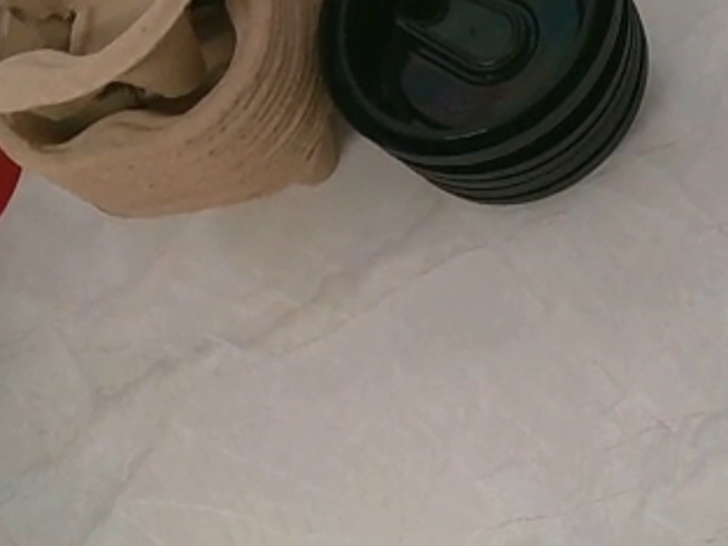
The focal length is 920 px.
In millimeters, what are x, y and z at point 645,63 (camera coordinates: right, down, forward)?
(89, -66, 280)

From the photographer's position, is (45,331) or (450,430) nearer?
(450,430)

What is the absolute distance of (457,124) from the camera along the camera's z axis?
0.871 feet

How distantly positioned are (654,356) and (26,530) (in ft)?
0.798

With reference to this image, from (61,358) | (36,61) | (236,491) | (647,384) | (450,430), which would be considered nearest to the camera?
(36,61)

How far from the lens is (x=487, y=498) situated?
285mm

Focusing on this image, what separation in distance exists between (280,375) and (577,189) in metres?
0.123

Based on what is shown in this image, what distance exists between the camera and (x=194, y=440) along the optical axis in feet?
1.107

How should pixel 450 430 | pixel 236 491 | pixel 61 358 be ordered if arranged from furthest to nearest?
pixel 61 358, pixel 236 491, pixel 450 430

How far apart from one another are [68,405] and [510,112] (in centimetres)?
21.9

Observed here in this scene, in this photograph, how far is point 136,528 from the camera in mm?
338

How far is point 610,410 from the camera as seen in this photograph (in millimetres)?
275

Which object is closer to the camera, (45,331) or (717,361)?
(717,361)

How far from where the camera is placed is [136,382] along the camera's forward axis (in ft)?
1.167

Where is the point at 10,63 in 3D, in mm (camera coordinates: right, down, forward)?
(-94, -56, 252)

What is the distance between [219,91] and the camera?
0.261 meters

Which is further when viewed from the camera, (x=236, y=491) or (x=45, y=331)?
(x=45, y=331)

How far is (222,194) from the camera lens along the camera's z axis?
11.57 inches

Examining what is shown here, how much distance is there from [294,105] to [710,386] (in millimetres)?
150

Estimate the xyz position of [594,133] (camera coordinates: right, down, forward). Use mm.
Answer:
(68, -41, 264)

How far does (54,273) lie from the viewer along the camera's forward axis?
0.390 meters

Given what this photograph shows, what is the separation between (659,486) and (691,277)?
0.064 m

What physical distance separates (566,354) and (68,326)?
0.204 m
